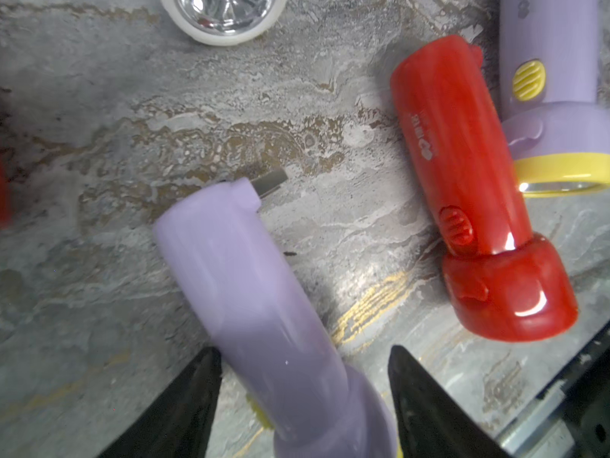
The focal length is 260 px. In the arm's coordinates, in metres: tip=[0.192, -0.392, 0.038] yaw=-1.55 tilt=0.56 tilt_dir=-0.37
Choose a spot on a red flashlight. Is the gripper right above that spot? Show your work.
Red flashlight: at (507, 282)
Going straight down, the gripper lands at: (305, 361)
Gap right in the picture ≈ 0.081 m
Gap up in the picture ≈ 0.025 m
Picture right, in the arm's axes = (cos(yaw), sin(yaw)) = (cos(-1.55), sin(-1.55)) = (0.021, -1.000)
Picture up, in the arm's axes = (-sin(yaw), cos(yaw)) = (1.000, 0.021)
Move = gap right * picture right + gap up * picture up = 0.081 * (0.021, -1.000) + 0.025 * (1.000, 0.021) = (0.027, -0.080) m
Goal = tip + move = (0.192, -0.392) + (0.027, -0.080) = (0.219, -0.472) m
Length of the move = sqrt(0.027^2 + (-0.080)^2) = 0.084 m
Lined up (within 0.02 m)? 0.084 >= 0.02, so no
